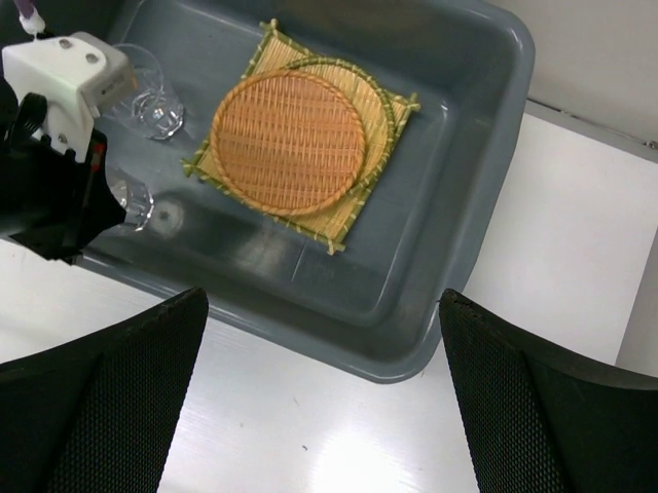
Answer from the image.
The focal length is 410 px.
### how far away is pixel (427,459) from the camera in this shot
49.7 centimeters.

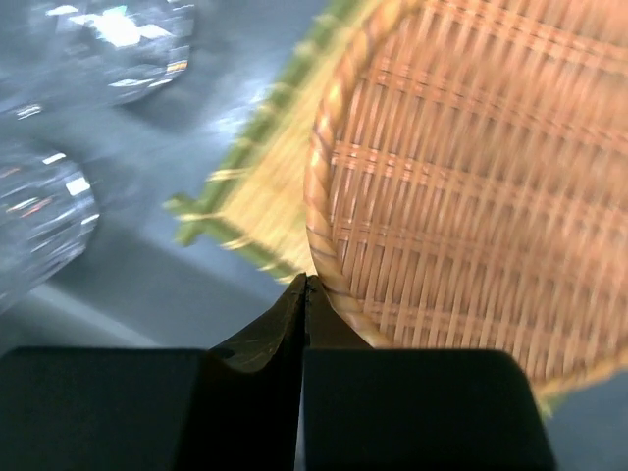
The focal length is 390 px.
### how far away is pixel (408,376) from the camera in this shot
3.3 centimeters.

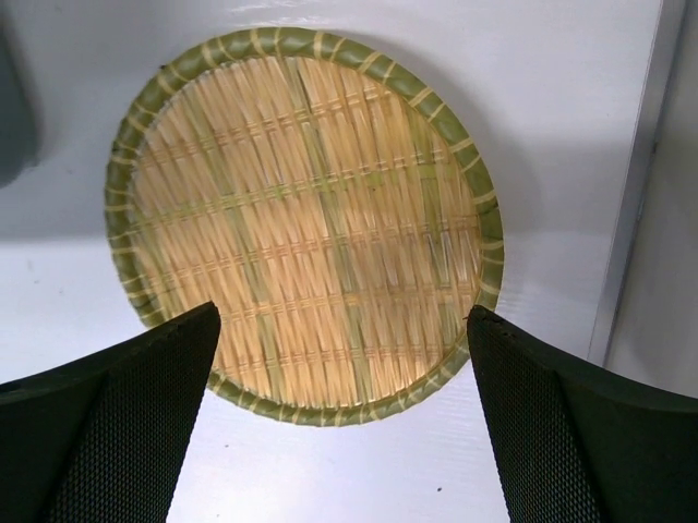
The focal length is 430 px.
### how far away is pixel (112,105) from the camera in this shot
19.9 centimeters.

